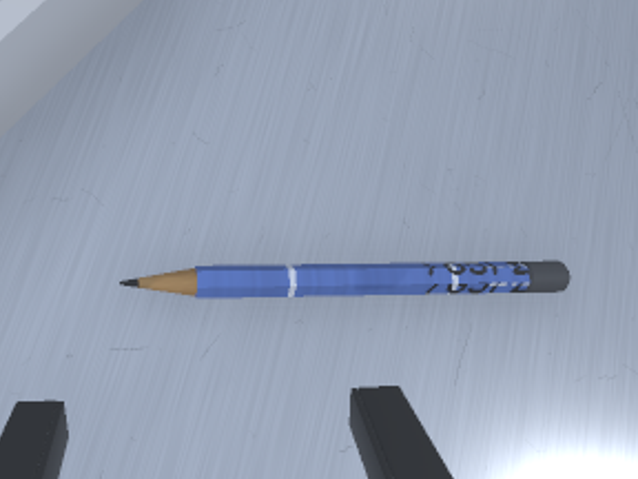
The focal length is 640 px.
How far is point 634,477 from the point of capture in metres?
0.19

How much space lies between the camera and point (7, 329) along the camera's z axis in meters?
0.15

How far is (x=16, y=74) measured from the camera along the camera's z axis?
0.14 m

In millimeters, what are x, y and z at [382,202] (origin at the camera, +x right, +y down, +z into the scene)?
(17, -11, 189)

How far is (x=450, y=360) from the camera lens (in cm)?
18.4

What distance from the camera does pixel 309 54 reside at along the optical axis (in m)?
0.19

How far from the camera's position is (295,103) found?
0.620ft

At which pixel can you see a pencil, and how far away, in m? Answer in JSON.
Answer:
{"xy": [359, 280], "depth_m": 0.173}

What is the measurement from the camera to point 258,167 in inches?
7.11

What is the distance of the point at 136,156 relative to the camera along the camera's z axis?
17.1 cm
